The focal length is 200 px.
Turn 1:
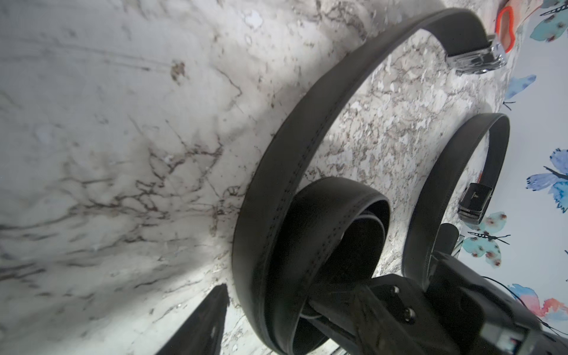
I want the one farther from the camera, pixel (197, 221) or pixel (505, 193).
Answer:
pixel (505, 193)
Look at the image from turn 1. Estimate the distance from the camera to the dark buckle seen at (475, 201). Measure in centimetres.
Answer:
46
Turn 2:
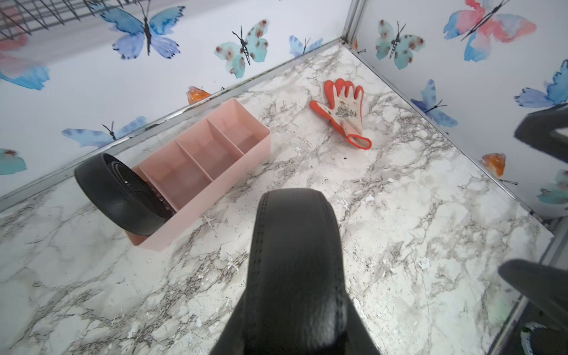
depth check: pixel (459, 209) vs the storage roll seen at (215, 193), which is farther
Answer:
pixel (459, 209)
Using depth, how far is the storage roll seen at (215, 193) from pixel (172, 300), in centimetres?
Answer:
18
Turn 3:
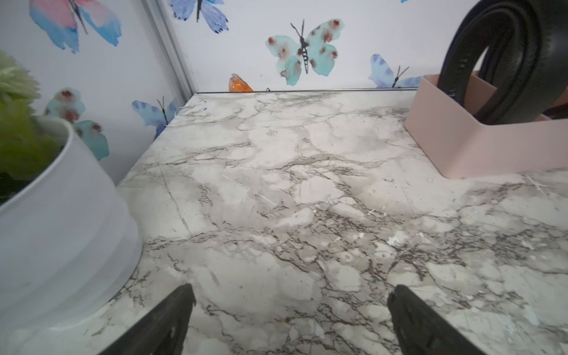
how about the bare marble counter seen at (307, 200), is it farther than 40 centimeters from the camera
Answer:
No
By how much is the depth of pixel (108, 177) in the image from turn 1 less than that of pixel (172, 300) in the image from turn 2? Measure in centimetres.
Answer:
26
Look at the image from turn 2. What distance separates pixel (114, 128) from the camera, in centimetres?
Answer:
43
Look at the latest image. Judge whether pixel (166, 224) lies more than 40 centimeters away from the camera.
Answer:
No
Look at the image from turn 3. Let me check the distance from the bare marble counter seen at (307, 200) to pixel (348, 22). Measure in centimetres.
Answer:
33
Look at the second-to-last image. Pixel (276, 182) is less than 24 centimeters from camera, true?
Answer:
No
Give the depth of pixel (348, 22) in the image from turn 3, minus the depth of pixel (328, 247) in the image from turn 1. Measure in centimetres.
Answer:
26
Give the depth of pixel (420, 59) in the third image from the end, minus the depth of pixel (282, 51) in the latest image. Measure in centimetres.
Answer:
-20
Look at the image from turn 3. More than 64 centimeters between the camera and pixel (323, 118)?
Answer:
No
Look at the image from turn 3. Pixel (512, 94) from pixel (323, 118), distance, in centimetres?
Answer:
22
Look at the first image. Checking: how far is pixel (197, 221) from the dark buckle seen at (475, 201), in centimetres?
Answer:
60
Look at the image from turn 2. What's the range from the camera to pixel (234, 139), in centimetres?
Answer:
45
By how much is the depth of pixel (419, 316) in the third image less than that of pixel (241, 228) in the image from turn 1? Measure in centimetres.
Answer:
3
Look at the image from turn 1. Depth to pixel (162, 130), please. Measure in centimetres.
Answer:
8
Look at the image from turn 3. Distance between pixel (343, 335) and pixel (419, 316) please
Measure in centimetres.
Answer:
10
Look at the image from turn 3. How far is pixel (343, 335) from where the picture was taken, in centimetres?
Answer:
15
